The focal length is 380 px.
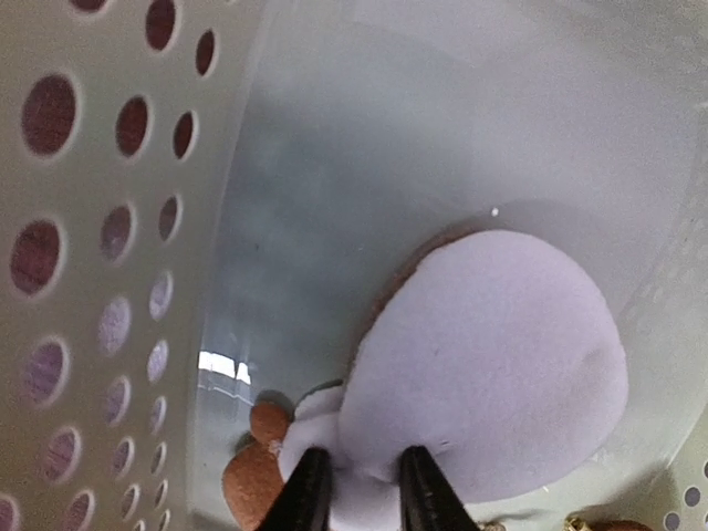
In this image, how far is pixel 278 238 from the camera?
83mm

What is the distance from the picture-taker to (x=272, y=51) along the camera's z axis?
7.3 centimetres

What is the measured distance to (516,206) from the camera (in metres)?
0.082

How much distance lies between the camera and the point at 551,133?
7.8 cm

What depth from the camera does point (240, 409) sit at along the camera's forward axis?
0.310 feet

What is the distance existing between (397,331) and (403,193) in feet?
0.098

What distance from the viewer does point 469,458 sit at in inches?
3.31

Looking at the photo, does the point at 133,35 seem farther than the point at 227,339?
No

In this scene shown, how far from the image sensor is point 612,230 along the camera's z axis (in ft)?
0.274

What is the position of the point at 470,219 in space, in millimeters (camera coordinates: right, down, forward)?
(25, -10, 82)

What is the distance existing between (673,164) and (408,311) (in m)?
0.089

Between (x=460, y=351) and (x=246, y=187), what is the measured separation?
0.196 ft

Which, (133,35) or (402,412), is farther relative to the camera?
(402,412)

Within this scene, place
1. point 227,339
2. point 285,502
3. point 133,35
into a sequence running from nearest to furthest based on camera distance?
1. point 133,35
2. point 285,502
3. point 227,339

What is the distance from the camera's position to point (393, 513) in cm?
8.2

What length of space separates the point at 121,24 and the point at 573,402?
0.118 meters

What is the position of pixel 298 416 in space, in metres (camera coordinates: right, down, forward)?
(-0.016, 0.041, 0.093)

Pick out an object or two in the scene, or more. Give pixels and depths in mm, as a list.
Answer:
- white puffy ornament [498, 366]: 80 mm
